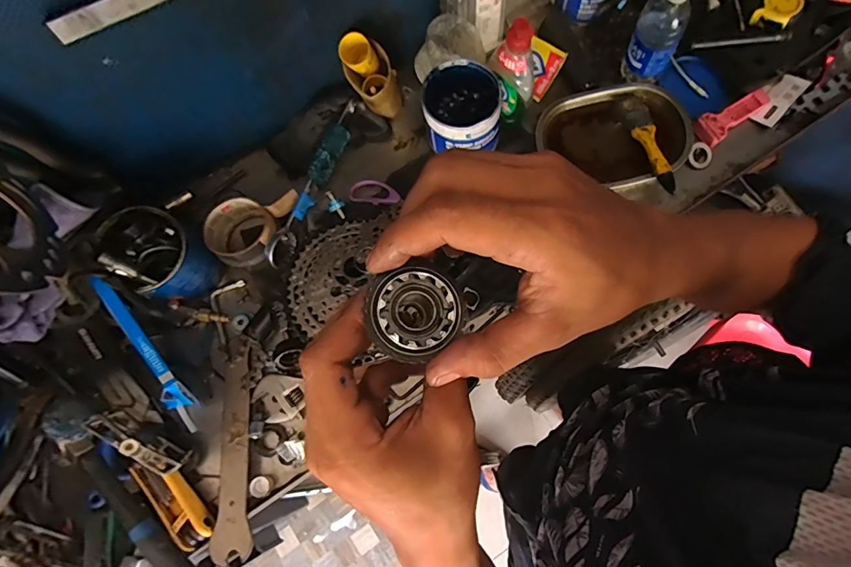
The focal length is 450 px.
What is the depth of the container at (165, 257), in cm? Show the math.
Edges: (106, 219), (208, 292)
True size ≈ 15.6 cm
Size in the image = √((208 − 106)² + (292 − 219)²) = 125 px
Distance from the camera = focal length × true size / size in the image = 450 × 15.6 / 125 = 56.2 cm
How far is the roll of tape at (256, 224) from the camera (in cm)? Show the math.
Edges: (204, 242), (297, 193)
True size ≈ 14.2 cm
Size in the image = √((297 − 204)² + (242 − 193)²) = 105 px
Distance from the camera = focal length × true size / size in the image = 450 × 14.2 / 105 = 60.9 cm
